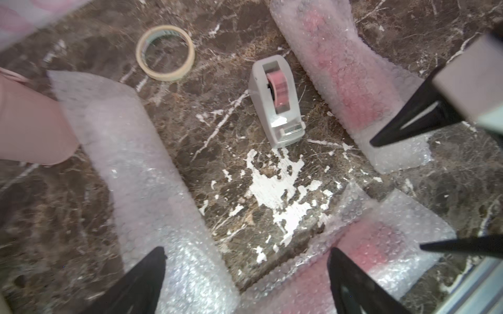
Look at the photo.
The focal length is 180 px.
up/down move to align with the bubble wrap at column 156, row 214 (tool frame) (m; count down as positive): 0.06
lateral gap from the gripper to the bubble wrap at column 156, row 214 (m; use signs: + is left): 0.10
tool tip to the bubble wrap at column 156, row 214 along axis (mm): 91
